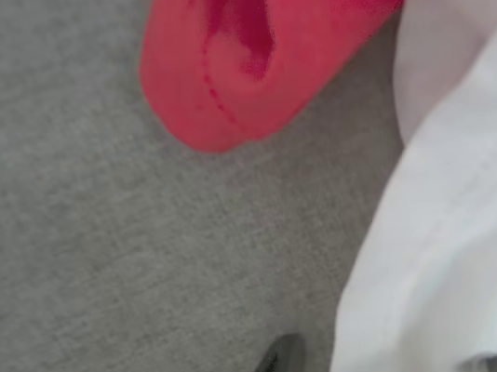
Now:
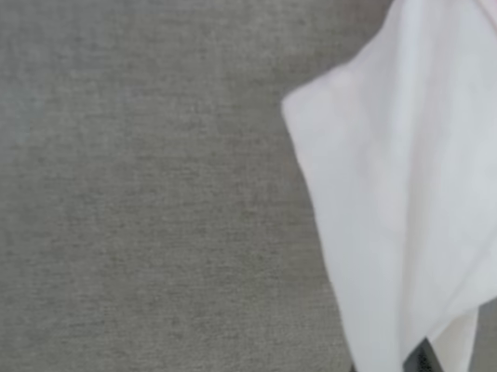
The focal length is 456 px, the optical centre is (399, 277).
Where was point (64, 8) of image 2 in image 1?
out of view
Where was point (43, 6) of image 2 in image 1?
out of view
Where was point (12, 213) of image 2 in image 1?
out of view
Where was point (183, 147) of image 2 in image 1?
out of view
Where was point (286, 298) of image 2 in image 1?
out of view
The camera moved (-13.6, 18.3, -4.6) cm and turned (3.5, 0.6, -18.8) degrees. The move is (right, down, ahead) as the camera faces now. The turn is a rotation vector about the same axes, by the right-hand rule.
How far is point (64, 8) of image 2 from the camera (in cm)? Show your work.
In image 1: out of view, so can't triangulate
Depth ≈ 12.6 cm
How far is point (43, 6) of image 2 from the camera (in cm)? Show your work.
In image 1: out of view, so can't triangulate
Depth ≈ 12.5 cm
